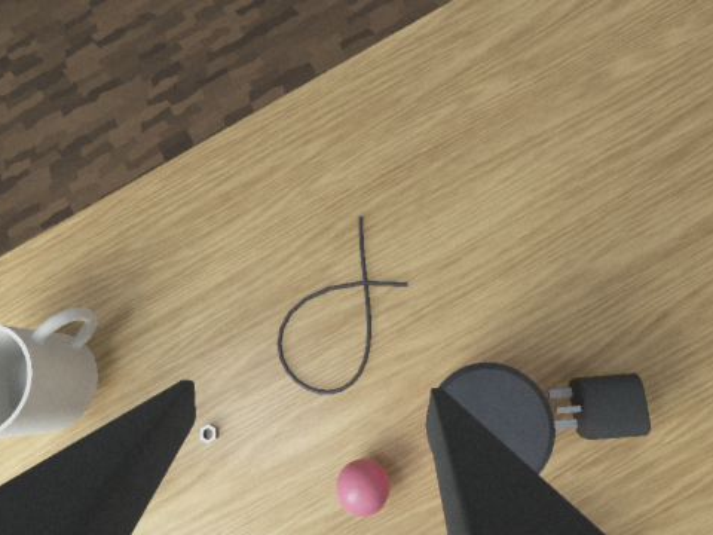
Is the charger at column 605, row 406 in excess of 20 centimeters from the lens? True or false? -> true
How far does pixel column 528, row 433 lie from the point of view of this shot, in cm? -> around 31.6 centimeters
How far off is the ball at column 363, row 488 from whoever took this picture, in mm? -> around 391 millimeters
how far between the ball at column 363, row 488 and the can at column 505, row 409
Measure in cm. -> around 12.9 centimeters
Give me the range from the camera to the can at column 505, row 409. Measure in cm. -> around 32.1 centimeters
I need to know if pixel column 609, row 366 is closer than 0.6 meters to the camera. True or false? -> true
